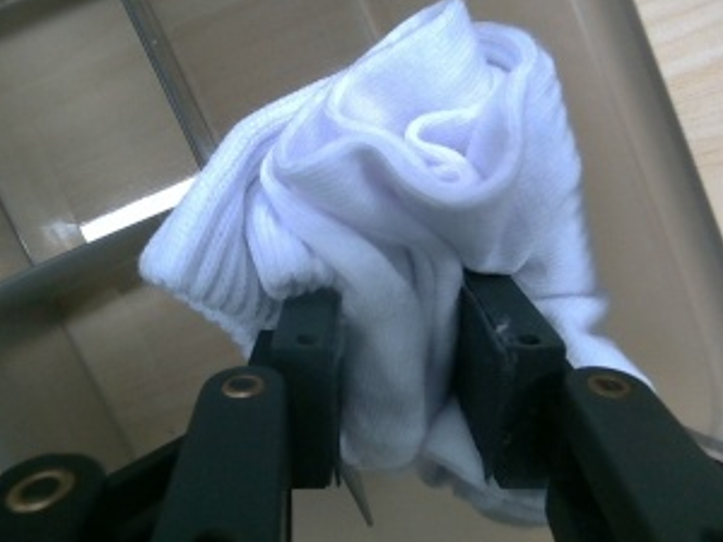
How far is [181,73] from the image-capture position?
143 millimetres

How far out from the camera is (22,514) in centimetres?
5.1

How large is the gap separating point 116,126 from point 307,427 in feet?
0.356

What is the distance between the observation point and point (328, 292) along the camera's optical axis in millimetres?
91

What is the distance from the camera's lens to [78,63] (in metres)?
0.139

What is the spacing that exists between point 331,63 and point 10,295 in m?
0.100

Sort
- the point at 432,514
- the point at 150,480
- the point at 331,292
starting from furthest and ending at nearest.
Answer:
the point at 432,514
the point at 331,292
the point at 150,480

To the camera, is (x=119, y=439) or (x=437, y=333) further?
(x=119, y=439)

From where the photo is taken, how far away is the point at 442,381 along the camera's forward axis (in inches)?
3.80

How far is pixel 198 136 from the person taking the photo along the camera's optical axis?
14.3 cm

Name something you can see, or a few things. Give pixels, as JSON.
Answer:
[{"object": "white sock", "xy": [403, 208]}]

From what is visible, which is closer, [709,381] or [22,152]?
[22,152]

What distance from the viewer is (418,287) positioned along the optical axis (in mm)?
95

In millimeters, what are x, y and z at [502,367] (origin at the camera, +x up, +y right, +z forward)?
(-14, 20, 75)

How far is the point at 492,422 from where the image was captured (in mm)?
78

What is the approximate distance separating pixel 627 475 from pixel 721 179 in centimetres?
15.0

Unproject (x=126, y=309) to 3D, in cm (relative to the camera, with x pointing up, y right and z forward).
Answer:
(-1.1, -6.6, 14.4)

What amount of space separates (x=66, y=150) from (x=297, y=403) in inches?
4.33
